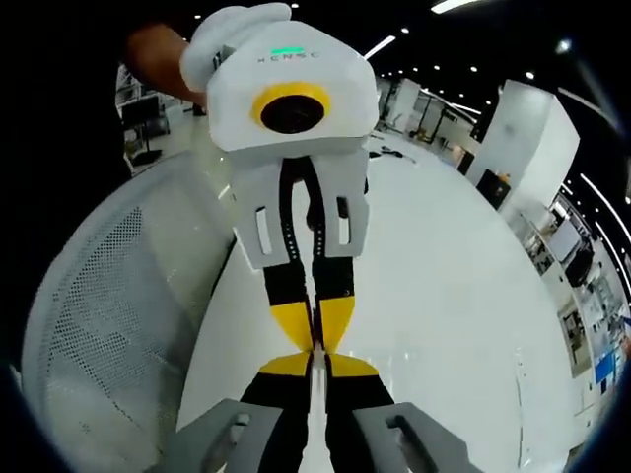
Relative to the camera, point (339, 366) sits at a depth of 9.6 centimetres.
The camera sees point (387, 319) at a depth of 28.2 centimetres.
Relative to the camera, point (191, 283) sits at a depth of 24.2 centimetres.
